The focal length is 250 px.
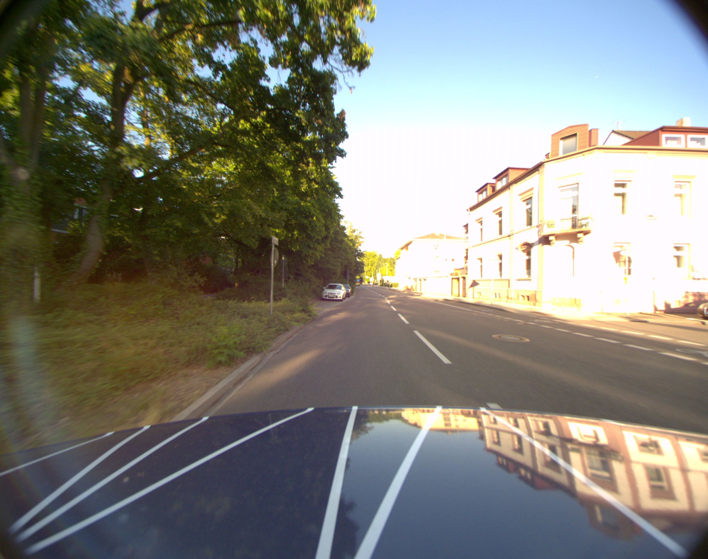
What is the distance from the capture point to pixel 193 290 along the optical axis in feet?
25.2

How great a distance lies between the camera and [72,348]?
11.2 feet

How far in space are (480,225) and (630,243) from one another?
1146 centimetres

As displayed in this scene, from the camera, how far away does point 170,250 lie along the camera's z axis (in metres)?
7.79

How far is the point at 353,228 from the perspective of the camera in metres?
64.2

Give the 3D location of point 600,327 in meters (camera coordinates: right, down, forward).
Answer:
(10.17, 1.87, 10.33)

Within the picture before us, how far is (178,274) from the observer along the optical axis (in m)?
8.48

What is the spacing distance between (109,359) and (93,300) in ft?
11.7

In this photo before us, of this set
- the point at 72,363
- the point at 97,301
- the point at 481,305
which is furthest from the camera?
the point at 481,305

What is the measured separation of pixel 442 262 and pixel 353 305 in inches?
1479

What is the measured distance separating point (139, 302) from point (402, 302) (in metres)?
17.2

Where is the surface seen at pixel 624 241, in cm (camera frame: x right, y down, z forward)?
(1555, -232, 1439)

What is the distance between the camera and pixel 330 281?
28.0m

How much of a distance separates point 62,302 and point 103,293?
91 centimetres

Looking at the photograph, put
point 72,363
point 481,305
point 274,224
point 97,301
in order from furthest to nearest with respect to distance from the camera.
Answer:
1. point 481,305
2. point 274,224
3. point 97,301
4. point 72,363

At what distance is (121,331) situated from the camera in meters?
5.39

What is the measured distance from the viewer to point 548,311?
15445mm

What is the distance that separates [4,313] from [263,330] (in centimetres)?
442

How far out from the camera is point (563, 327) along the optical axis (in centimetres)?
971

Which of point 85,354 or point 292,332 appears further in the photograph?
point 292,332

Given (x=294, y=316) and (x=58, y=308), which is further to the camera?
(x=294, y=316)

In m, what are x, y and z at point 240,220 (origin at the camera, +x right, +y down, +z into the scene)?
(-3.47, -1.88, 7.54)

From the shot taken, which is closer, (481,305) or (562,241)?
(562,241)
